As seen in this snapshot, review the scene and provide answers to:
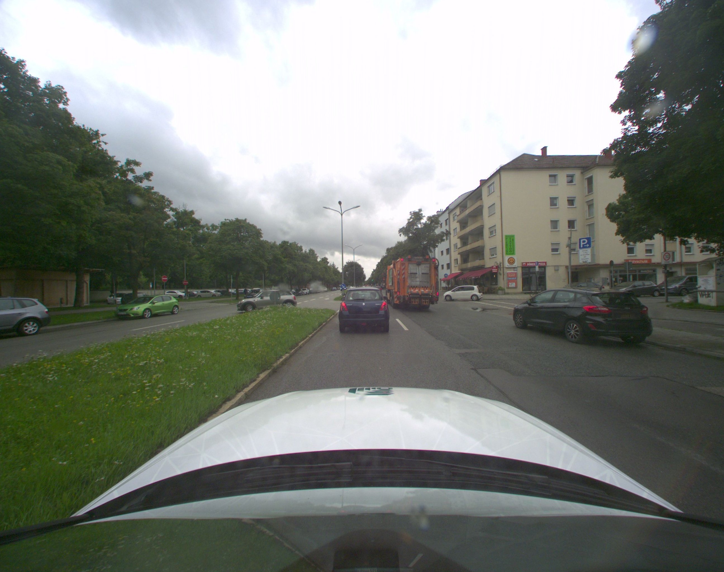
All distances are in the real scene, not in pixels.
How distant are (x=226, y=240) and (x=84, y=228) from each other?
24.2m

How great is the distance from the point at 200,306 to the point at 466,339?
29.2 m

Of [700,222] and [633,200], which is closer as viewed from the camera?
[633,200]

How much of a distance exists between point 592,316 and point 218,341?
916 cm

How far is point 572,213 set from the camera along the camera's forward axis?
3220 cm

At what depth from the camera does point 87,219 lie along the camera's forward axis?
14.1 metres

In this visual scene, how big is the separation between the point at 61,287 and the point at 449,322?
3627 cm

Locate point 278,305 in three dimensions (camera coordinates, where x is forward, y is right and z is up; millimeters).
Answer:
(17855, -5857, -1370)

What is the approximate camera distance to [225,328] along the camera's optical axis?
343 inches

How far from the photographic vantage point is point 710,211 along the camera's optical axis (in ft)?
37.5

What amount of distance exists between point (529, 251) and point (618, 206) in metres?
16.0

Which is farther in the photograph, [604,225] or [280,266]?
[280,266]

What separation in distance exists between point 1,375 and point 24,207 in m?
13.3

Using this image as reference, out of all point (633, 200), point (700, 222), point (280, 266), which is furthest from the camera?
point (280, 266)

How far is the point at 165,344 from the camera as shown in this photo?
6343 mm

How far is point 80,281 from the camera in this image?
23777mm

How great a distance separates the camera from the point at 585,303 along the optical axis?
22.8 ft

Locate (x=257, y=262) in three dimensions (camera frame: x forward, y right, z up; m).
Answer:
(36.14, -14.54, 2.82)

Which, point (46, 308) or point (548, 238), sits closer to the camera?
point (46, 308)

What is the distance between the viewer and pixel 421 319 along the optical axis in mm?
12340

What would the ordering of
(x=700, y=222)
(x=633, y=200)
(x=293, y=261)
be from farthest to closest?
1. (x=293, y=261)
2. (x=700, y=222)
3. (x=633, y=200)

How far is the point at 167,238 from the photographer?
20.2 metres

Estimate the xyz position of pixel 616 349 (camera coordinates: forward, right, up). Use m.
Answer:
(6.43, 5.91, -1.52)
